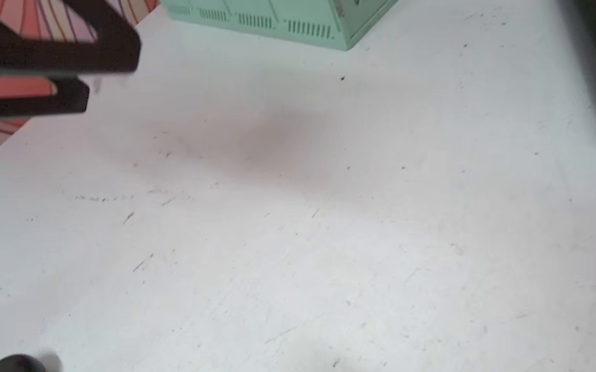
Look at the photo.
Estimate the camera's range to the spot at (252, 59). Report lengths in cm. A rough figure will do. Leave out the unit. 43
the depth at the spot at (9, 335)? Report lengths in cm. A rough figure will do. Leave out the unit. 30
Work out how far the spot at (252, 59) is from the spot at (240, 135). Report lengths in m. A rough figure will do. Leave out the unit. 0.11
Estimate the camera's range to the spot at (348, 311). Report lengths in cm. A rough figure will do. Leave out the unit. 21
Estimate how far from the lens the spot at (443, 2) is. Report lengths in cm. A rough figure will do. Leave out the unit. 36
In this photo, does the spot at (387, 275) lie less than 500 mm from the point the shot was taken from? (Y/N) Y
